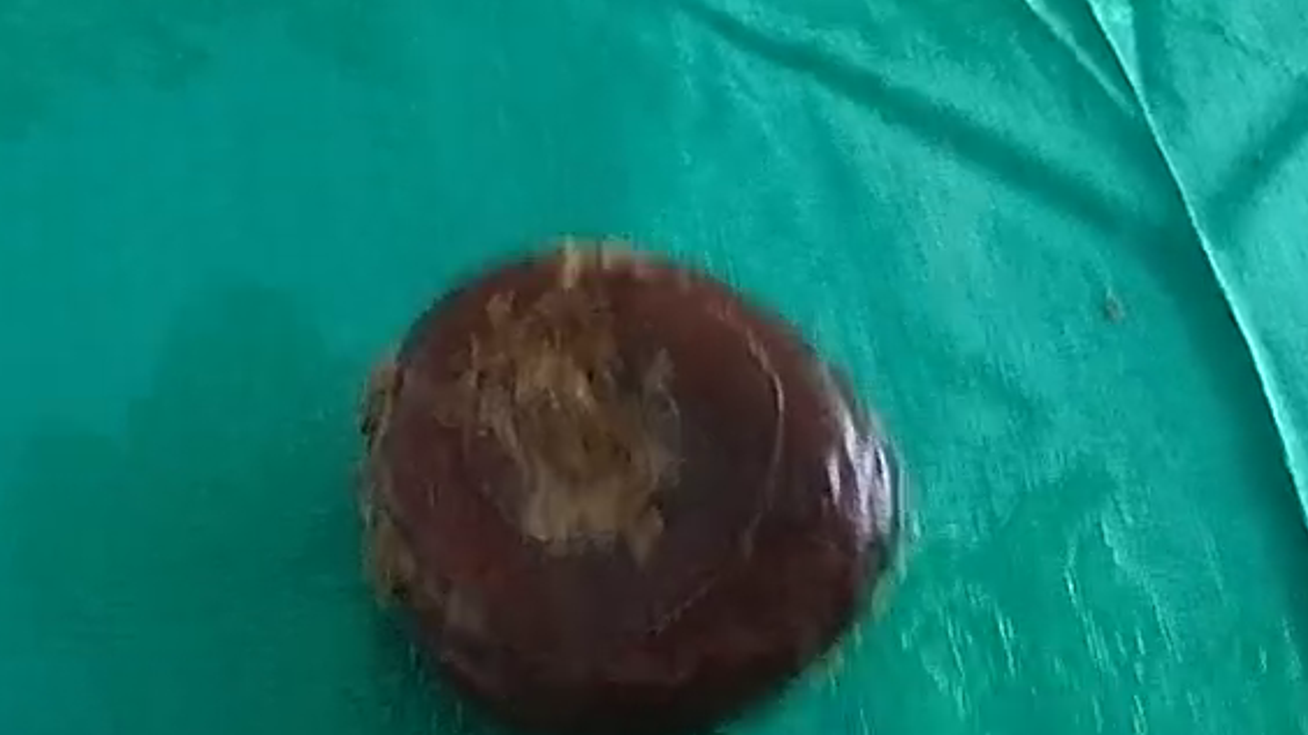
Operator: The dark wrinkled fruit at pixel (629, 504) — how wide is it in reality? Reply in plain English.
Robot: Best guess: 4.2 cm.
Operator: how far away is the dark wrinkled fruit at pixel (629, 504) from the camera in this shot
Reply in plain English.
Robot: 10.9 cm from the camera.
